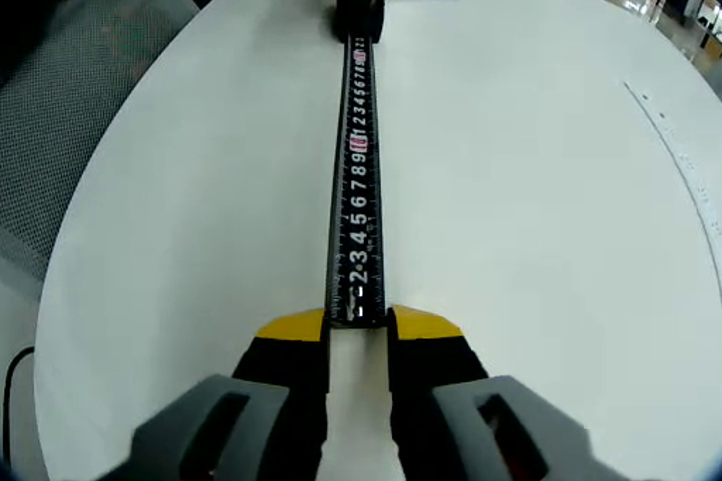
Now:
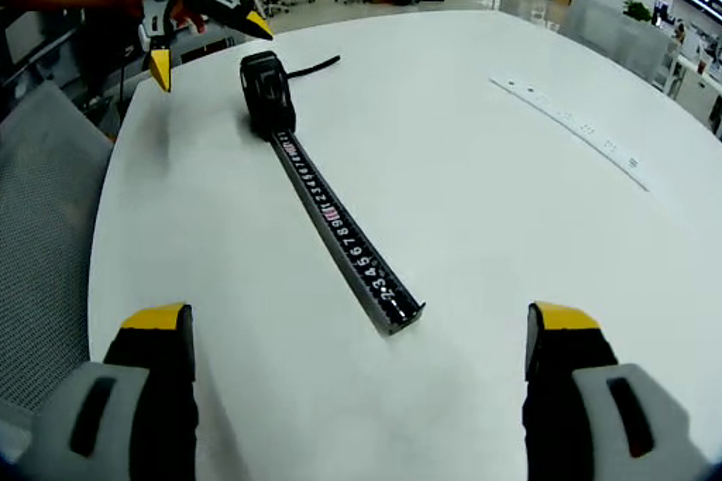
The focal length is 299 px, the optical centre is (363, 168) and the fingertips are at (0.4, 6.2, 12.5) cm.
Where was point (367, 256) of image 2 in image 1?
[367, 214]
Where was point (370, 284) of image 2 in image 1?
[346, 252]
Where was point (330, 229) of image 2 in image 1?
[345, 161]
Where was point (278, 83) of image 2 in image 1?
out of view
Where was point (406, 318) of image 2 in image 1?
[362, 319]
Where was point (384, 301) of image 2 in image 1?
[349, 283]
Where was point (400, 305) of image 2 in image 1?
[365, 300]
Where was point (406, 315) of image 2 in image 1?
[364, 316]
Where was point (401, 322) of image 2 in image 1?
[352, 321]
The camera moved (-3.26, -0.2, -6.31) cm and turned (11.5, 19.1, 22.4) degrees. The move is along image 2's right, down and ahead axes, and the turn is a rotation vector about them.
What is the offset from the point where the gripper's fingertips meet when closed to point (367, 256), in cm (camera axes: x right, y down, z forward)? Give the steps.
Same point in image 1: (367, 214)
Lens distortion: small
Corrected for the turn = (367, 214) rotated by (-11.5, -19.1, -22.4) degrees = (296, 296)
Parallax in x = 296 - 367 = -71 px
Pixels from centre = 296 - 363 = -67 px
Depth = (focal length * move right - pixels from centre * move ahead) / parallax = (299 * (-3.26) - (-67) * (-6.31)) / (-71) = (-974.74 - 422.77) / (-71) = -1397.51 / (-71) = 19.7 cm
Right of the camera = (x - centre x) * depth / focal length = (367 - 363) * 19.7 / 299 = 0.3 cm
Down from the camera = (y - centre y) * depth / focal length = (256 - 168) * 19.7 / 299 = 5.8 cm
Offset = (right, down, depth) - fingertips = (0.3, 5.8, 19.7) - (0.4, 6.2, 12.5) = (-0.1, -0.4, 7.2) cm
Between the fingers? no
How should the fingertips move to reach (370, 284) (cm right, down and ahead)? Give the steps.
Same point in image 1: (346, 252)
Lens distortion: small
Corrected for the turn = (346, 252) rotated by (-11.5, -19.1, -22.4) degrees = (289, 349)
Parallax in x = 289 - 370 = -81 px
Pixels from centre = 289 - 363 = -74 px
Depth = (focal length * move right - pixels from centre * move ahead) / parallax = (299 * (-3.26) - (-74) * (-6.31)) / (-81) = (-974.74 - 466.94) / (-81) = -1441.68 / (-81) = 17.8 cm
Right of the camera ≈ 0.4 cm
Down from the camera ≈ 7.3 cm
Offset = (right, down, depth) - fingertips = (0.4, 7.3, 17.8) - (0.4, 6.2, 12.5) = (0.0, 1.1, 5.3) cm
Between the fingers? no
